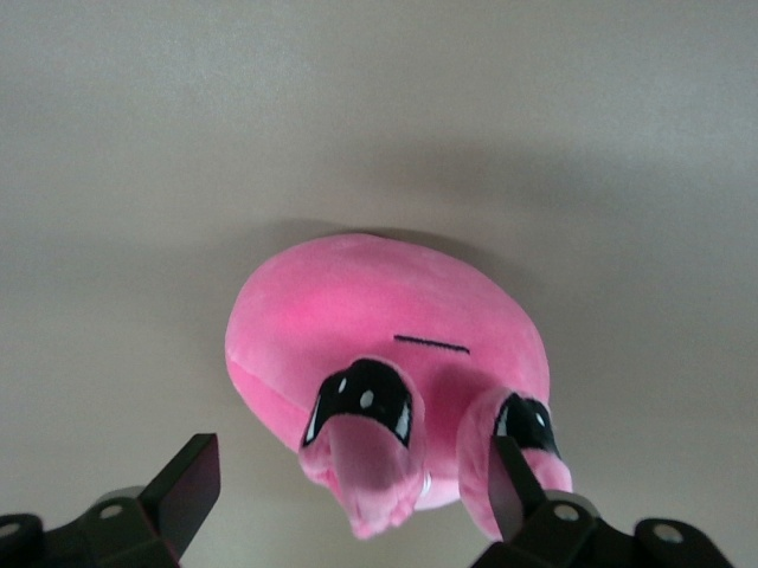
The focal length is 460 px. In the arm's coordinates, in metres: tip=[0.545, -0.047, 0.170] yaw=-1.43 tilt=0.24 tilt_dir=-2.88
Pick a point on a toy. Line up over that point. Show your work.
Toy: at (374, 395)
Where the gripper would land: (353, 462)
Gap right in the picture ≈ 0.008 m
Gap up in the picture ≈ 0.025 m
Picture right, in the arm's axes = (cos(yaw), sin(yaw)) = (cos(-1.43), sin(-1.43)) = (0.140, -0.990)
Picture up, in the arm's axes = (-sin(yaw), cos(yaw)) = (0.990, 0.140)
Move = gap right × picture right + gap up × picture up = 0.008 × (0.140, -0.990) + 0.025 × (0.990, 0.140) = (0.026, -0.004) m
New position = tip + move = (0.545, -0.047) + (0.026, -0.004) = (0.571, -0.051) m
Distance to move = √(0.026² + (-0.004)²) = 0.026 m
Already lined up (within 0.02 m)? 0.026 ≥ 0.02, so no
